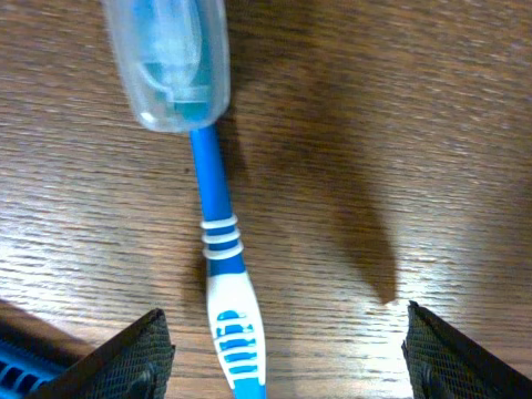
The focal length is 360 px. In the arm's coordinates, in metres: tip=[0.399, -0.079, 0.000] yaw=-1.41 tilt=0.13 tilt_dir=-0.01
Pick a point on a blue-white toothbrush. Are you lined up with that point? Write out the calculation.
Blue-white toothbrush: at (169, 32)
Where the gripper would land: (287, 303)
Error right in the picture ≈ -0.021 m
Error up in the picture ≈ 0.070 m
Picture right, in the arm's axes = (cos(yaw), sin(yaw)) = (cos(-1.41), sin(-1.41)) = (0.160, -0.987)
Picture up, in the arm's axes = (-sin(yaw), cos(yaw)) = (0.987, 0.160)
Move = error right · picture right + error up · picture up = -0.021 · (0.160, -0.987) + 0.070 · (0.987, 0.160) = (0.066, 0.032) m
Goal = tip + move = (0.399, -0.079) + (0.066, 0.032) = (0.465, -0.047) m
Distance to move = √(0.066² + 0.032²) = 0.073 m
Lined up (within 0.02 m)? 0.073 ≥ 0.02, so no
